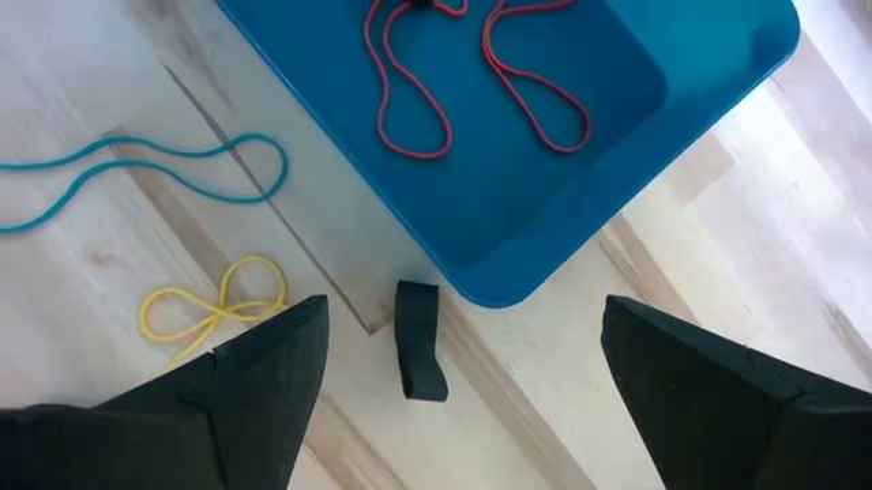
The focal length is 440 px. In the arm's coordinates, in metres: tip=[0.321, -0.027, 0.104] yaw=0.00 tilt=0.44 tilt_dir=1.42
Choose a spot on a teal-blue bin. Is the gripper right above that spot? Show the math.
Teal-blue bin: pixel (572, 150)
Spot straight below the gripper: (440, 299)
Gap right in the picture ≈ 0.071 m
Gap up in the picture ≈ 0.078 m
Picture right, in the arm's axes = (cos(yaw), sin(yaw)) = (cos(0.00), sin(0.00)) = (1.000, 0.000)
Picture up, in the arm's axes = (-sin(yaw), cos(yaw)) = (0.000, 1.000)
Move = gap right · picture right + gap up · picture up = 0.071 · (1.000, 0.000) + 0.078 · (0.000, 1.000) = (0.071, 0.078) m
Target = tip + move = (0.321, -0.027) + (0.071, 0.078) = (0.392, 0.051) m
Distance to move = √(0.071² + 0.078²) = 0.105 m
Lined up (within 0.02 m)? 0.105 ≥ 0.02, so no
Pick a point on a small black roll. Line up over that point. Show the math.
Small black roll: pixel (418, 340)
Spot straight below the gripper: (440, 299)
Gap right in the picture ≈ -0.010 m
Gap up in the picture ≈ -0.020 m
Picture right, in the arm's axes = (cos(yaw), sin(yaw)) = (cos(0.00), sin(0.00)) = (1.000, 0.000)
Picture up, in the arm's axes = (-sin(yaw), cos(yaw)) = (0.000, 1.000)
Move = gap right · picture right + gap up · picture up = -0.010 · (1.000, 0.000) + (-0.020) · (0.000, 1.000) = (-0.010, -0.020) m
Target = tip + move = (0.321, -0.027) + (-0.010, -0.020) = (0.311, -0.047) m
Distance to move = √((-0.010)² + (-0.020)²) = 0.022 m
Lined up before the move (within 0.02 m)? 0.022 ≥ 0.02, so no
